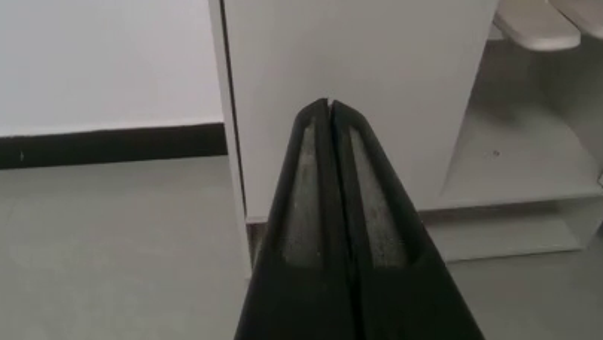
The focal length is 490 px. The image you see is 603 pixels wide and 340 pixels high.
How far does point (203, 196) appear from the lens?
0.920m

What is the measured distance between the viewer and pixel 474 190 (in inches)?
29.50

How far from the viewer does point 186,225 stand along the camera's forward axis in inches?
34.63

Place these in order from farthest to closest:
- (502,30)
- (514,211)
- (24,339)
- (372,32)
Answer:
1. (514,211)
2. (24,339)
3. (502,30)
4. (372,32)

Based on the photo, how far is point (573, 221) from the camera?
856 mm

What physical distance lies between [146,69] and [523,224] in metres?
0.712

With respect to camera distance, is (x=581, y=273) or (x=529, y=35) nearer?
(x=529, y=35)

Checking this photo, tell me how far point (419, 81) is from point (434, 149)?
12.0 centimetres

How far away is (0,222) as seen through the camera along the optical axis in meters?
0.877

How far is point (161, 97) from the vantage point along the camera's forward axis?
2.922 feet

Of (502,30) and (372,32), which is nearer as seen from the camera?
(372,32)

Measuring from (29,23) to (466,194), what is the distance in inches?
29.10

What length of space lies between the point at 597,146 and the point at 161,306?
73.4 cm

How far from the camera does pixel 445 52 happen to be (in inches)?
20.77

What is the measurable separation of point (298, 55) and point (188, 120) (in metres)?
0.484

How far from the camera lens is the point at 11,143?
910 mm

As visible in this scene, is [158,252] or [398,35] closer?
[398,35]

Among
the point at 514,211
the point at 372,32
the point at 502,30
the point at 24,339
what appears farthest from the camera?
the point at 514,211

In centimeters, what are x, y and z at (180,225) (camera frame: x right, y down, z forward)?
(-21.8, 9.9, 87.9)

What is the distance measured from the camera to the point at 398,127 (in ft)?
1.956

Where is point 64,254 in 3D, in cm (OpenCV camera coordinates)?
(-40.9, 14.4, 83.8)

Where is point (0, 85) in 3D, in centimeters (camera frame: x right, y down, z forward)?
(-53.0, -14.8, 83.3)

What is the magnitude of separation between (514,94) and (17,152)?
0.946 metres
